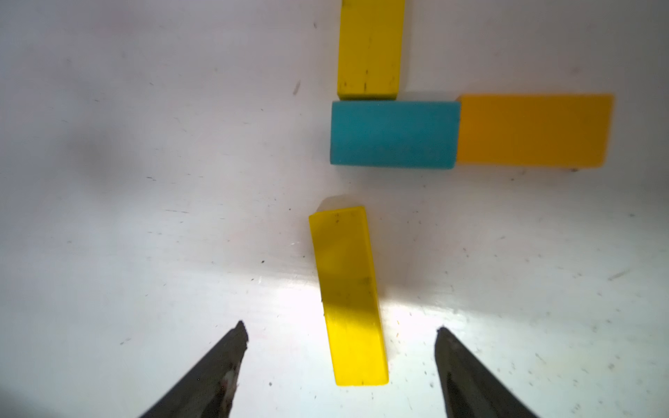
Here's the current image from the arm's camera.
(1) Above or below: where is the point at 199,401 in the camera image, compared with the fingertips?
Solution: The point at 199,401 appears below the fingertips in the camera image.
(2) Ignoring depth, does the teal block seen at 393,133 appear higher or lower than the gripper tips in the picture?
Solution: In the picture, the teal block seen at 393,133 appears higher than the gripper tips.
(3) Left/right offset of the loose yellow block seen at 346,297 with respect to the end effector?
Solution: Roughly 0.007m to the right.
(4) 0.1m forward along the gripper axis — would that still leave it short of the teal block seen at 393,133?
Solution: no
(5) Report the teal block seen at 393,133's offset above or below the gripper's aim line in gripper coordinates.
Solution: The up/down move of the end effector in its own frame that lines it up with the teal block seen at 393,133 is 0.067m up.
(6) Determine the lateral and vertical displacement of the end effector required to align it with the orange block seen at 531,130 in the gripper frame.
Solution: 0.087m to the right and 0.070m up to line up with the orange block seen at 531,130.
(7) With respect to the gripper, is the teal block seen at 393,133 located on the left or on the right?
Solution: Right, that's it.
